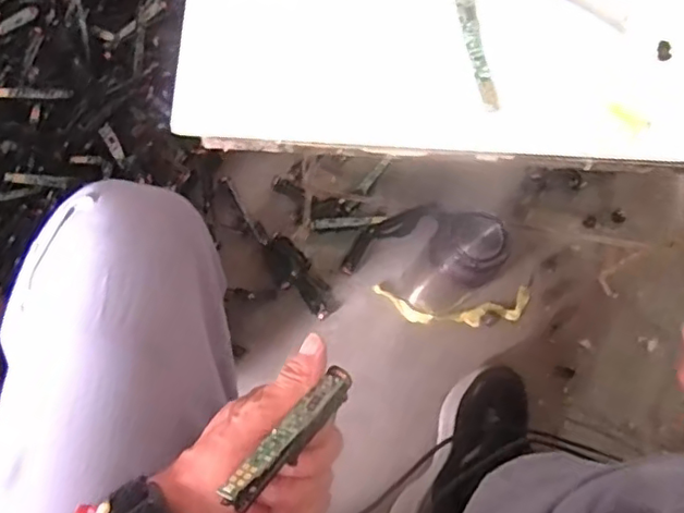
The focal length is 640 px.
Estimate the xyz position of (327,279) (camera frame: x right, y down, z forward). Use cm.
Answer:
(-2.0, 2.9, 83.9)

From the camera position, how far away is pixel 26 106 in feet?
2.634

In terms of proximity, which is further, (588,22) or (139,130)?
(139,130)

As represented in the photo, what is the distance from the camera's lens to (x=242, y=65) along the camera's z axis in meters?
0.421

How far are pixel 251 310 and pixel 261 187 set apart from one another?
17.0cm

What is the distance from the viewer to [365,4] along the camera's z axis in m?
0.434

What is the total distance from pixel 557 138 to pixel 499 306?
0.445 meters

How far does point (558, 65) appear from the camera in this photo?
43.4 cm

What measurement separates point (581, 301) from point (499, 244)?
284 mm

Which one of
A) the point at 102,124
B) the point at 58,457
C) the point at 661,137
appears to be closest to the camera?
the point at 58,457

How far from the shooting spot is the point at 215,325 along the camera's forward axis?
42.2 centimetres

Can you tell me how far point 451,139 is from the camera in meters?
0.415

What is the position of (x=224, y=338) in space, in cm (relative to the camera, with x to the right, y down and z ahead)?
(-8.0, 5.5, 43.2)

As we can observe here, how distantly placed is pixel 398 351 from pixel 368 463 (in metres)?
0.140

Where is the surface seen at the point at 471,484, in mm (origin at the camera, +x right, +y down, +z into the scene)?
(127, 225, 652)

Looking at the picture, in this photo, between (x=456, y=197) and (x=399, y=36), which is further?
(x=456, y=197)

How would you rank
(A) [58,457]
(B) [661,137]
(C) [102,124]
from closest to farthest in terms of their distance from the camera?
(A) [58,457] → (B) [661,137] → (C) [102,124]

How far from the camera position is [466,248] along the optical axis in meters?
0.641

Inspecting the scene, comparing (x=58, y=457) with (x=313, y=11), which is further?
(x=313, y=11)

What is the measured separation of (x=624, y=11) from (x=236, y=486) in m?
0.395

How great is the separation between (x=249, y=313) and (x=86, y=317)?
17.04 inches

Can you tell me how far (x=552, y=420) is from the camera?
809mm

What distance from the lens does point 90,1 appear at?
0.857 metres
